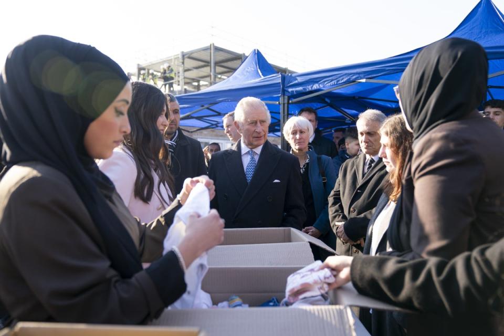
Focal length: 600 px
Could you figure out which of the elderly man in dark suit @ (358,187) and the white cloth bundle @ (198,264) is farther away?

the elderly man in dark suit

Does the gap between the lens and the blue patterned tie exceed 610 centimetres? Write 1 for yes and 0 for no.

0

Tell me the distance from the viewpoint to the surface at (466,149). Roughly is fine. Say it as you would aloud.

one hundred ninety-seven centimetres

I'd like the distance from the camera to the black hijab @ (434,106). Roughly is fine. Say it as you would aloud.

two hundred eight centimetres

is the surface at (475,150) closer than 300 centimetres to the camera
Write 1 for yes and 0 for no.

1

